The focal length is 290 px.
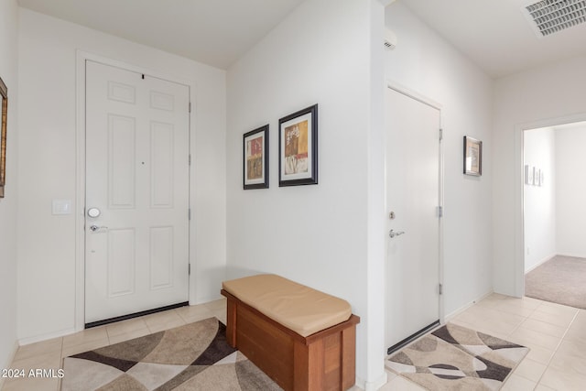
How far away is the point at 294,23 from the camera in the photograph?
2330mm

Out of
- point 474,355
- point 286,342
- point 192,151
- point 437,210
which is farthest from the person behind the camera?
point 192,151

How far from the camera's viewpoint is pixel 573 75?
307 centimetres

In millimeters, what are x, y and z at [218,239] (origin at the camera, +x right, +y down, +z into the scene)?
(-869, 512, 3324)

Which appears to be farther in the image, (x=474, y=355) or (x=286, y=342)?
(x=474, y=355)

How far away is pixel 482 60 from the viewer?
3.20 m

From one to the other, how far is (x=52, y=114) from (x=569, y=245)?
8.46 meters

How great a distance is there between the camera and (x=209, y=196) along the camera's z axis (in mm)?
3264

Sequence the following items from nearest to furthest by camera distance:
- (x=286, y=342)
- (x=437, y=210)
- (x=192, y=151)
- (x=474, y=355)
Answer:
(x=286, y=342)
(x=474, y=355)
(x=437, y=210)
(x=192, y=151)

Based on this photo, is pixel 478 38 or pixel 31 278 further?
pixel 478 38

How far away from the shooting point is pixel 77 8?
2.28 metres

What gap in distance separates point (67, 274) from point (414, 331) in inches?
117

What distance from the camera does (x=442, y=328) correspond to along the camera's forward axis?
2561mm

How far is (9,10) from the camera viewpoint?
6.39 feet

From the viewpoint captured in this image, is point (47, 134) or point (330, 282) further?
point (47, 134)

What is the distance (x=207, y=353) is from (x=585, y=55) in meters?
4.63

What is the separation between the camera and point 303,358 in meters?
1.52

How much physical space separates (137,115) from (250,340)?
232 centimetres

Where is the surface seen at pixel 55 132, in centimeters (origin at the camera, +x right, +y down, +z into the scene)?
(-199, -53, 239)

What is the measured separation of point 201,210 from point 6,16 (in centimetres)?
207

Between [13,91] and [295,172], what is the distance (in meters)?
2.14

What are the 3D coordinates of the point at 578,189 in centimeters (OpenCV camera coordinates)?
(565, -13, 566)

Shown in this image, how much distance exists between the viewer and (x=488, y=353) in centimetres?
212
